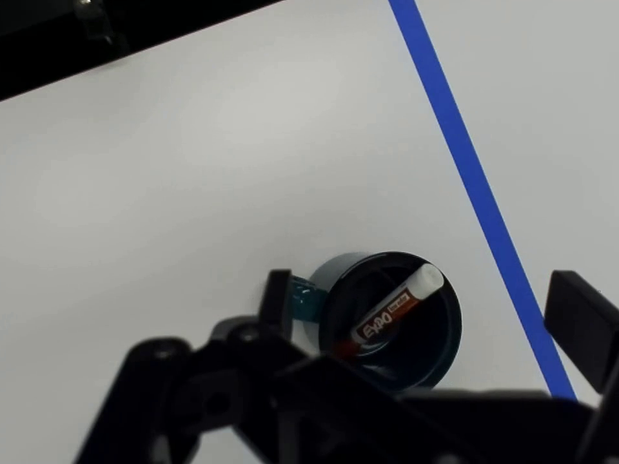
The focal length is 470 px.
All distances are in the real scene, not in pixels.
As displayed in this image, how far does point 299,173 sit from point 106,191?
150 mm

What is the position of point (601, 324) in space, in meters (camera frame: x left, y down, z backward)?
(-0.079, 0.025, -0.125)

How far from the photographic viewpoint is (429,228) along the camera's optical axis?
41.8cm

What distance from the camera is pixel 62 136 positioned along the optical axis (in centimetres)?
36.1

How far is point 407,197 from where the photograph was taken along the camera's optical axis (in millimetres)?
413

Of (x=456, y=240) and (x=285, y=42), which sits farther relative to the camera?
(x=456, y=240)

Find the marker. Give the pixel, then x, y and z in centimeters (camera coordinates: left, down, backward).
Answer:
(394, 308), at (-5.6, 5.1, -31.0)

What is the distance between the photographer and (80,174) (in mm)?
364

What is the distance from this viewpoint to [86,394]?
1.208 feet

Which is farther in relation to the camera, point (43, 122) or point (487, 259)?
point (487, 259)

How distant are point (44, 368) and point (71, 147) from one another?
0.546 ft

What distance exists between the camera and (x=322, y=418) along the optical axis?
0.08 m

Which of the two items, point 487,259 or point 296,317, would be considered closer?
point 296,317

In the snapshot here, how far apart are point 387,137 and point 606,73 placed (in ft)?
0.74

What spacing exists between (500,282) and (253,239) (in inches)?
9.08

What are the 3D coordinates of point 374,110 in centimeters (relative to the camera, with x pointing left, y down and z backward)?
(-5.6, -10.4, -40.3)

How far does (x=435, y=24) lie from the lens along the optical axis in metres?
0.41

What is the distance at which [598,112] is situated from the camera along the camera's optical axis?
439 mm
